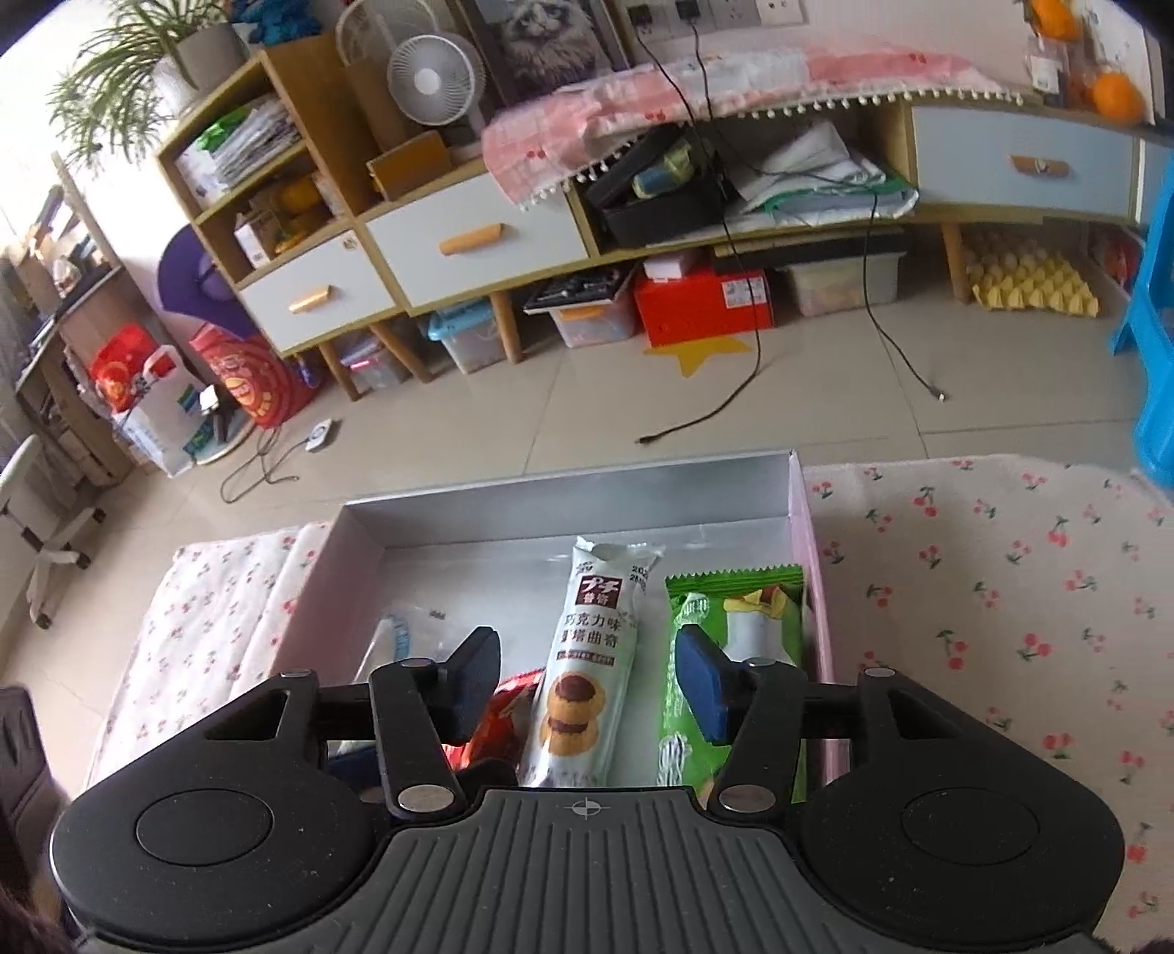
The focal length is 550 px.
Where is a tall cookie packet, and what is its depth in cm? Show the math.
Pixel: (588, 667)
Edges: (548, 656), (628, 676)
Size in pixels = sqrt((628 - 548)^2 + (676 - 656)^2) = 82 px
Physical size: about 3.4 cm
Distance = focal length * physical size / size in pixels = 550 * 3.4 / 82 = 22.8 cm
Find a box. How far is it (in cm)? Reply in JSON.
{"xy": [695, 306], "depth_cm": 87.7}
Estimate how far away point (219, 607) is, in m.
0.36
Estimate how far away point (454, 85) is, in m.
0.71
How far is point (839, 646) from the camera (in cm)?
21.0
